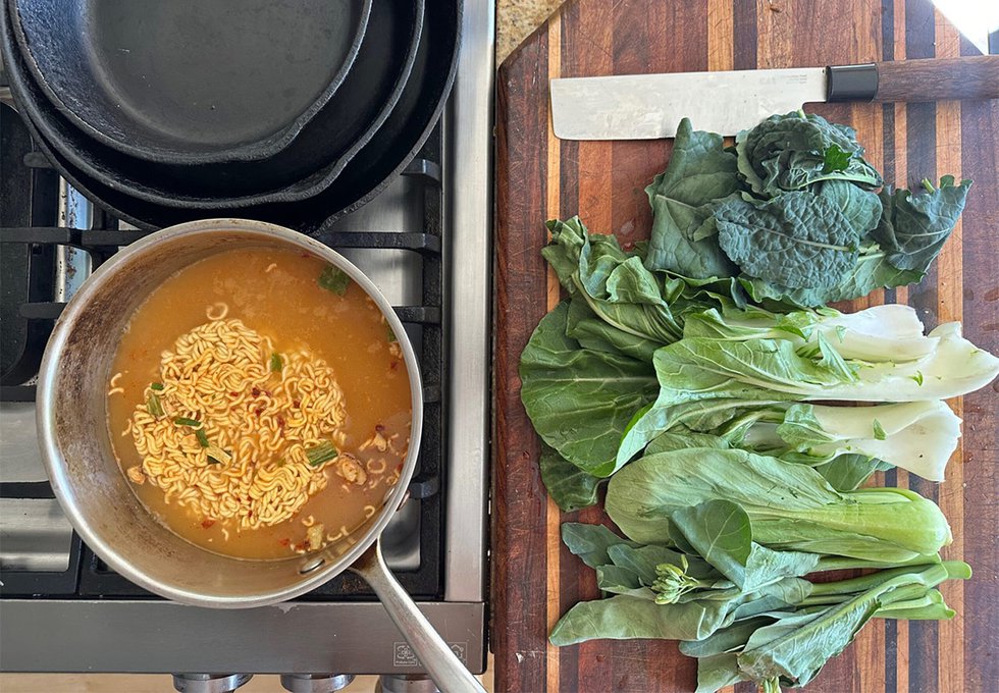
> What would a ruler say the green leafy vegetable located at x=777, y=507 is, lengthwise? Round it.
About 20 cm.
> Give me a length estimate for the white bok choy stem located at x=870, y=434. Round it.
About 13 cm.
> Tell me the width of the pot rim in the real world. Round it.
About 20 cm.
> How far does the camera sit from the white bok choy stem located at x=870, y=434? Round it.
About 55 cm.
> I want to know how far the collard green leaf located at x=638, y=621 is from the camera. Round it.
About 55 cm.
